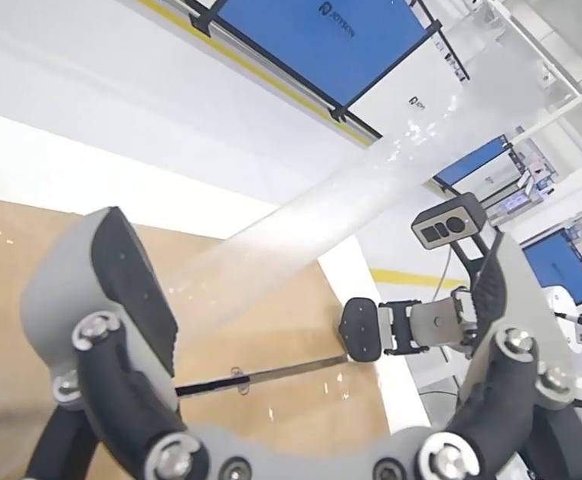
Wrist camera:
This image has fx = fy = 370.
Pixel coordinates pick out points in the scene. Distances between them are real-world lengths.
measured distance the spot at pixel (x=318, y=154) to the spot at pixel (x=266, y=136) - 0.57 m.
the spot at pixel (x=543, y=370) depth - 0.08 m.
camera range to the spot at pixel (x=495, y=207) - 5.81 m.
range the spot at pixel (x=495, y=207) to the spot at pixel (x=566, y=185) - 1.52 m.
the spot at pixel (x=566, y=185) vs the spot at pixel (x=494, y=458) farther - The spot at pixel (x=566, y=185).
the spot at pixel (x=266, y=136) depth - 2.22 m.
